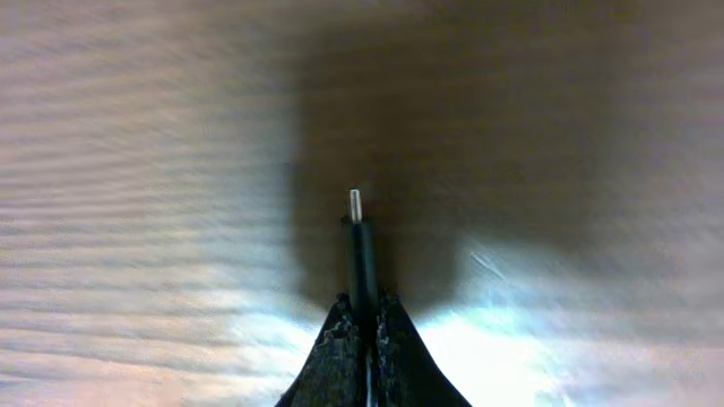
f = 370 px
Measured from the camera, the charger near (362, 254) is 8.7 centimetres away.
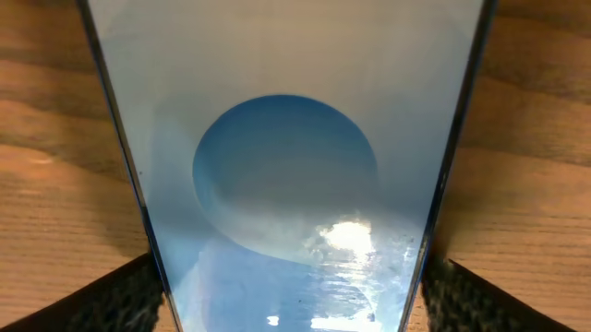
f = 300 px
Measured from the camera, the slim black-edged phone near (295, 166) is 6.9 centimetres away.
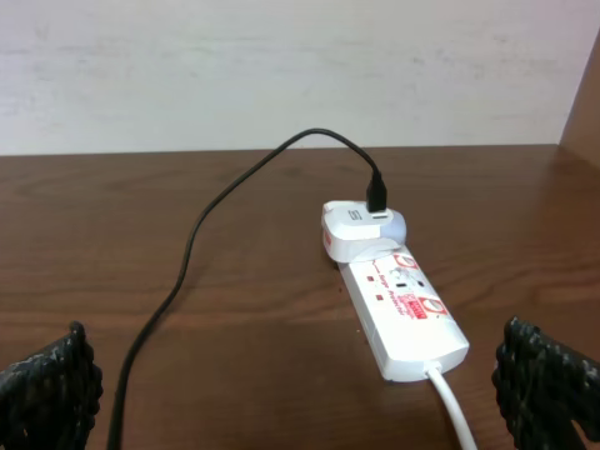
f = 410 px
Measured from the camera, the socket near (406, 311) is 29.4 centimetres away.
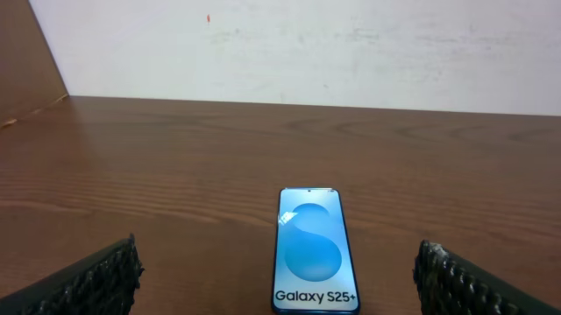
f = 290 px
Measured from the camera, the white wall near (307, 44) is 53.4 centimetres away.
